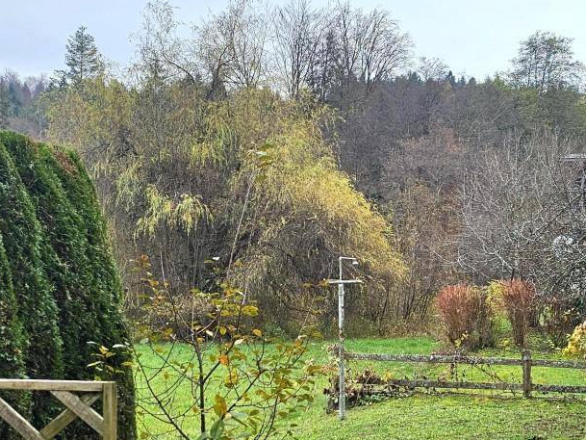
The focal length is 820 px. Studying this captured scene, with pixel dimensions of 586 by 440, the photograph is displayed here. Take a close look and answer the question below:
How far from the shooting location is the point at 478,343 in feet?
49.0

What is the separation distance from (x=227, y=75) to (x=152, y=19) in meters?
1.96

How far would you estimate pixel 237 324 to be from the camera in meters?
4.99

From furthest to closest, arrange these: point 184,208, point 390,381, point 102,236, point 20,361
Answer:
point 184,208
point 390,381
point 102,236
point 20,361

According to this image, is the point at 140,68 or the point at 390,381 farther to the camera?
the point at 140,68

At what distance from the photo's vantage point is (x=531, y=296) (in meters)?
14.5

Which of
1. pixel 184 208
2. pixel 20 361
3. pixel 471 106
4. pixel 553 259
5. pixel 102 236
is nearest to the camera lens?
pixel 20 361

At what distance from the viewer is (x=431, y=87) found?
2547 cm

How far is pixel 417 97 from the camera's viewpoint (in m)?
25.1

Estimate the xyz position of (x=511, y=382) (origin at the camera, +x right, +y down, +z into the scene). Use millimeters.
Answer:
(3160, 2355, 11522)

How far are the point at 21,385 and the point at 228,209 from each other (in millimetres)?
14997

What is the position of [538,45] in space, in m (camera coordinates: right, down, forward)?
(7.91, -5.61, 26.10)

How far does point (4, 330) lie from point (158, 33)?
51.8ft

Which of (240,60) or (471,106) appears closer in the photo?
(240,60)

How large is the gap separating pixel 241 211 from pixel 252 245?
2.50ft

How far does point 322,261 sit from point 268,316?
1.77 metres

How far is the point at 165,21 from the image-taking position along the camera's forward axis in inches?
748

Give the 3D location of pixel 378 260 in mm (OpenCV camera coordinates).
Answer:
(1952, 919, 18510)

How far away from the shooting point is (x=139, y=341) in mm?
5485

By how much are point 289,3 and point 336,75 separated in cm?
244

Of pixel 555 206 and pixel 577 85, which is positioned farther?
pixel 577 85

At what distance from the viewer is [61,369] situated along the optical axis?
4.32m

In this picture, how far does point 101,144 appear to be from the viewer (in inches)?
711
